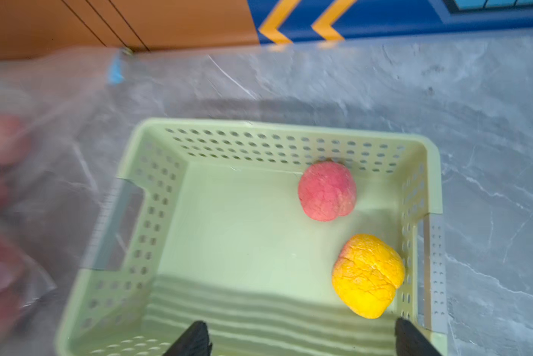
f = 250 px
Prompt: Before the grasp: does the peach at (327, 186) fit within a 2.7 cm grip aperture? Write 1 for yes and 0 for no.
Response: 0

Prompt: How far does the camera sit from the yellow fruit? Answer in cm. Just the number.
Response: 21.8

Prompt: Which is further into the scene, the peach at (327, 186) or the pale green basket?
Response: pale green basket

